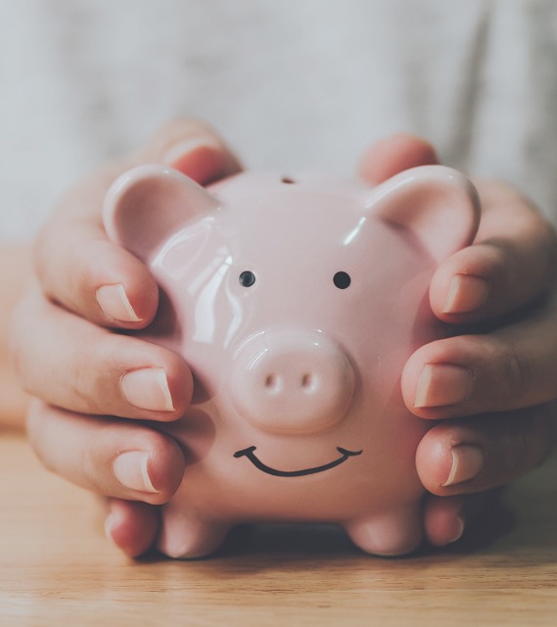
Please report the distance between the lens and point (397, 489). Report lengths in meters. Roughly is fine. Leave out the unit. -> 0.29
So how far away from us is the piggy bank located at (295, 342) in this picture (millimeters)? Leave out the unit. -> 275
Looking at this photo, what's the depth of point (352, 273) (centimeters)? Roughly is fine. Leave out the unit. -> 28
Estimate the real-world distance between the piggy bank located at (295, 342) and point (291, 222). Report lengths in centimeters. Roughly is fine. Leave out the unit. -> 3
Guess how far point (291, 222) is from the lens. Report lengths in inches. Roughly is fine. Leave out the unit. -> 11
